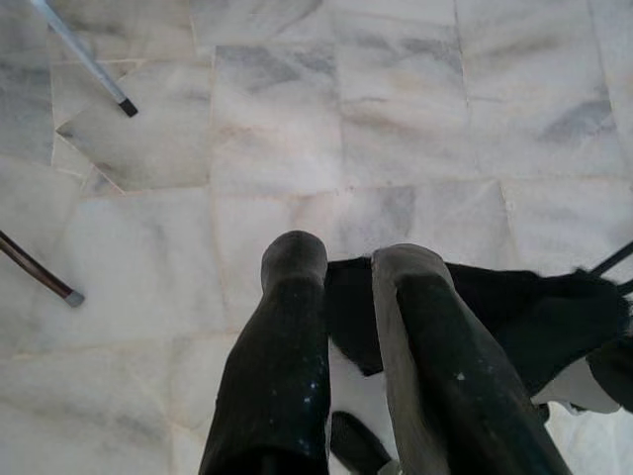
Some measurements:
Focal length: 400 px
Work out how far pixel (579, 46) is from the camera's viewpoint. Give it in centimetres.

89.7

Work out how far pixel (224, 297) is from the camera's viewpoint. Give it in centimetres.

72.2

Work out how far pixel (296, 182) is from the camera's viewpoint. Give it in centimetres.

78.5

Work out how far pixel (231, 237) is from the camera's viewpoint. Give it in centimetres.

75.1

Work out how far pixel (507, 225) is from the camera's viewpoint. Give it in centimetres.

77.1

Work out how far pixel (14, 38) is from the camera's viewpoint. Give it in centimetres.

85.2

Is pixel (433, 157) out past 100 cm from the camera?

No

how far between pixel (231, 237) and pixel (296, 182)
Give it in centimetres.

16.3

